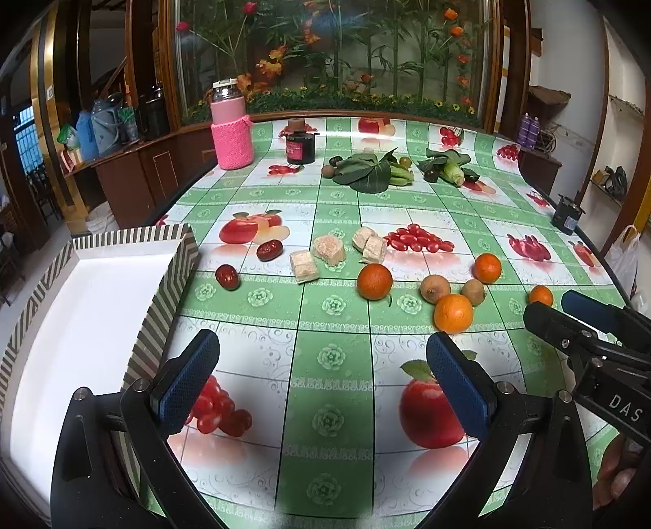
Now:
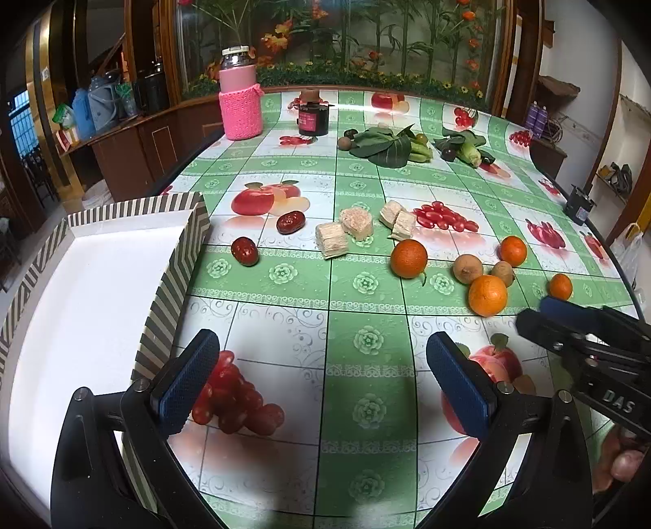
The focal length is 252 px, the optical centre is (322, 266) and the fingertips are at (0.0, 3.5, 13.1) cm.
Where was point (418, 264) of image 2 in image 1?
[381, 287]
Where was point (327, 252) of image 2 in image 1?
[299, 278]
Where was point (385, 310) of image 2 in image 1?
[350, 330]
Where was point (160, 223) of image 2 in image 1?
[156, 250]
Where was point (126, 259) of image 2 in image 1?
[124, 282]
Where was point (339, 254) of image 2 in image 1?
[311, 279]
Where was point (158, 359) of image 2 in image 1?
[148, 368]
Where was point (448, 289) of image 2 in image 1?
[415, 308]
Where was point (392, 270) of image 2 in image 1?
[359, 293]
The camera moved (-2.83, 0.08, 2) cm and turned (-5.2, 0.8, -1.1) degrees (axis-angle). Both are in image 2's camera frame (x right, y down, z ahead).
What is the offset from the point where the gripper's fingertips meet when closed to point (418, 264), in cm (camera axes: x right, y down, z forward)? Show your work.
Match in image 1: (381, 287)
Lens distortion: too large to triangulate
Estimated depth ≈ 18.5 cm
Right of the camera ≈ 7.4 cm
Down from the camera ≈ -0.1 cm
Offset = (right, down, depth) − fingertips = (7.4, -0.1, 18.5) − (0.0, 3.5, 13.1) = (7.4, -3.6, 5.4) cm
Between the fingers? no
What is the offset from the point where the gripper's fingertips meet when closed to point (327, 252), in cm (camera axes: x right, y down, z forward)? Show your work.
Match in image 1: (299, 278)
Lens distortion: small
Corrected for the turn = (299, 278) rotated by (5.2, -0.8, 1.1) degrees = (295, 255)
Disparity in x = 295 − 327 = -32 px
Pixels from centre = 295 − 322 = -27 px
Depth = (focal length × move right − pixels from centre × move ahead) ÷ disparity = (252 × (-2.83) − (-27) × 2) ÷ (-32) = (-713.16 − (-54)) ÷ (-32) = -659.16 ÷ (-32) = 20.6 cm
Right of the camera = (x − centre x) × depth ÷ focal length = (327 − 322) × 20.6 ÷ 252 = 0.4 cm
Down from the camera = (y − centre y) × depth ÷ focal length = (252 − 266) × 20.6 ÷ 252 = -1.1 cm
Offset = (right, down, depth) − fingertips = (0.4, -1.1, 20.6) − (0.0, 3.5, 13.1) = (0.4, -4.6, 7.5) cm
Between the fingers? no
